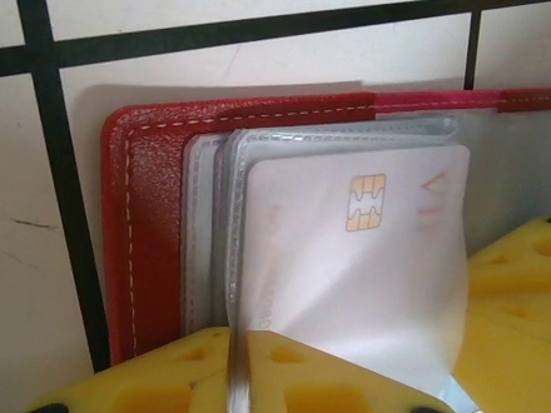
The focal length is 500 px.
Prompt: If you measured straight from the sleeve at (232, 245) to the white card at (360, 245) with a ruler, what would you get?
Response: Approx. 0.028 meters

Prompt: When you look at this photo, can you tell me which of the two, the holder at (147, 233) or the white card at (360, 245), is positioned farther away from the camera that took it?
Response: The white card

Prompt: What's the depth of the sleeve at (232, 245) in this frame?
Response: Approx. 0.089 meters

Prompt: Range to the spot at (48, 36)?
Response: Approx. 0.066 meters

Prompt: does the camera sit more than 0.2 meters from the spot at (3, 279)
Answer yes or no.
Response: No

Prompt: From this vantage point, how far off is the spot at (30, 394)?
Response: Approx. 0.084 meters

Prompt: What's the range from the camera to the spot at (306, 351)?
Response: Approx. 0.082 meters

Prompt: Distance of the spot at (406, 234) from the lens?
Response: Approx. 0.108 meters

